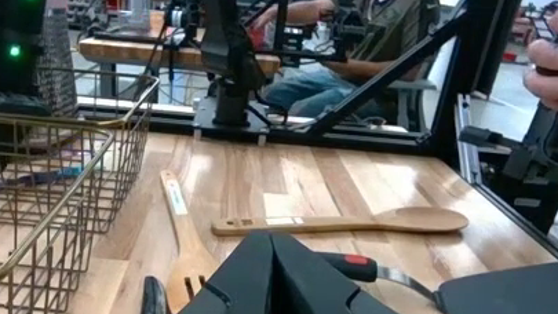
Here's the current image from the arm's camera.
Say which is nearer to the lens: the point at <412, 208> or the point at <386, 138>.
The point at <412, 208> is the nearer one.

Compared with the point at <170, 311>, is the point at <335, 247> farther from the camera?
Yes.

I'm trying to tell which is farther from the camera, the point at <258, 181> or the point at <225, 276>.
I'd go with the point at <258, 181>.

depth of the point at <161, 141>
Somewhere near 742 millimeters.

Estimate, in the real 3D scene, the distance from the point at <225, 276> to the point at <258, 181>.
Close to 555 millimeters.

